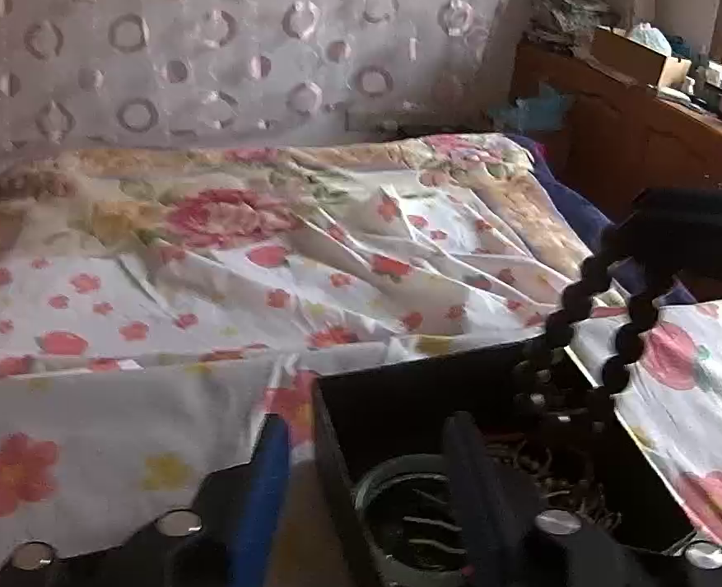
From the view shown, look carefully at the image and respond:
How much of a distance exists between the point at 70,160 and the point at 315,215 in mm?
639

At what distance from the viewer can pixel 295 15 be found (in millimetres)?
1671

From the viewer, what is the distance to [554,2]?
69.05 inches

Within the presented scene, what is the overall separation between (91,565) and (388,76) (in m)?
2.063

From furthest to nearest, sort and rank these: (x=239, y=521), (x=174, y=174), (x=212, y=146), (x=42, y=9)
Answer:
(x=212, y=146) → (x=42, y=9) → (x=174, y=174) → (x=239, y=521)

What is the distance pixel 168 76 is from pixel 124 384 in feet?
5.652

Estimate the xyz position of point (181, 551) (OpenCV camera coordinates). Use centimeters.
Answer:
(-2.8, 4.0, 6.9)

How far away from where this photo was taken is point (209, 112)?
179.5cm

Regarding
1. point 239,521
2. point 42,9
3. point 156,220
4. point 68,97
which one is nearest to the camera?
point 239,521

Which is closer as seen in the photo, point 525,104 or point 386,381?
point 386,381

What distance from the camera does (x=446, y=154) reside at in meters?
1.261

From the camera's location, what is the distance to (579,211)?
1.108m

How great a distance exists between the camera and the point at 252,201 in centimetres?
103.0

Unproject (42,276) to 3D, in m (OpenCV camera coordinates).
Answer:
(-0.531, -0.031, 0.724)

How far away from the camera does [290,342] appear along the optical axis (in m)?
0.680

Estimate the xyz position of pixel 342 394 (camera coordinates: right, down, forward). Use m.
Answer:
(-0.008, 0.044, 0.219)

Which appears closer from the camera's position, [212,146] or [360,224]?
[360,224]

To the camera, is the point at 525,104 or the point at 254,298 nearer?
the point at 254,298

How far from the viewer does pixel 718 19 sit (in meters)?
1.354

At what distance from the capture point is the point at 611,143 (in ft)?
5.244

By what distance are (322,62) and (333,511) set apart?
1890mm

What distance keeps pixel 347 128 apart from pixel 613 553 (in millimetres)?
2082

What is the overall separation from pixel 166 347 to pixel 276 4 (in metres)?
1.484
